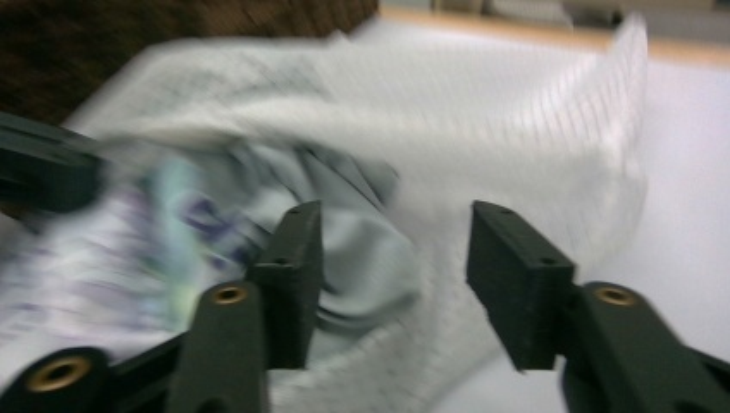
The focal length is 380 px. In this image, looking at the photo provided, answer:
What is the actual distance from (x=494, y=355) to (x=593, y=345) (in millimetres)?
105

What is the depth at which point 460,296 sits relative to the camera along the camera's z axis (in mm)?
171

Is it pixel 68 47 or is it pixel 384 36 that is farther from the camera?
pixel 384 36

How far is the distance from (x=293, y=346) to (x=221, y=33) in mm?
240

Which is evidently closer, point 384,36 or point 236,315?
point 236,315

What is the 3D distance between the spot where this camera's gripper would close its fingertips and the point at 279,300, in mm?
49

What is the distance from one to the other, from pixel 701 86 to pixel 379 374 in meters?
0.32

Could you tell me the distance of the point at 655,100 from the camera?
0.27 meters

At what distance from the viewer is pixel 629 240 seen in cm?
18.7

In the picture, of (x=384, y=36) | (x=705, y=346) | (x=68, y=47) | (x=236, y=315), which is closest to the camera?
(x=236, y=315)

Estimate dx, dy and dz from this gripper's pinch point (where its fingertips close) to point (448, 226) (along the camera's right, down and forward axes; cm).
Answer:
(3.5, 0.4, 8.3)

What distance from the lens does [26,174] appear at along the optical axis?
0.387ft

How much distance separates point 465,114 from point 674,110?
0.467ft

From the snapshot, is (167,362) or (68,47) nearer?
(167,362)

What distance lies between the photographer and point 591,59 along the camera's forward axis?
317 millimetres

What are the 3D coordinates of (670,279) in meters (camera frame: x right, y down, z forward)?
(0.141, 0.034, 0.171)

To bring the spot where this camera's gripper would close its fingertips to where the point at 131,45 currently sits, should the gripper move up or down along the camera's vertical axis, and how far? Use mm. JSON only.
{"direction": "up", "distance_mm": 95}

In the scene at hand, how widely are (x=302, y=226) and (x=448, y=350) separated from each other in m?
0.10

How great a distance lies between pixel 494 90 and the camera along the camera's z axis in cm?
29.2

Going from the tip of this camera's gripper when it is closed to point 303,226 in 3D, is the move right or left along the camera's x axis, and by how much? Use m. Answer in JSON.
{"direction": "left", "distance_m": 0.023}

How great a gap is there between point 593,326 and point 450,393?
0.10 m

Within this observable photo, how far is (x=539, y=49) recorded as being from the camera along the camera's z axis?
33.9 centimetres

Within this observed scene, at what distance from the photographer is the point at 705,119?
0.25 m

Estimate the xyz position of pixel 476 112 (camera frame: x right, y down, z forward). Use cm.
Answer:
(8.2, -6.8, 27.3)

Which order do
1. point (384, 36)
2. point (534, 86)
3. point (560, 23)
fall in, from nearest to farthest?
point (534, 86)
point (384, 36)
point (560, 23)

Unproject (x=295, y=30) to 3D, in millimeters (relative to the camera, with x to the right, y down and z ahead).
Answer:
(-57, -146, 309)

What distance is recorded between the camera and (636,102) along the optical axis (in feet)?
0.86
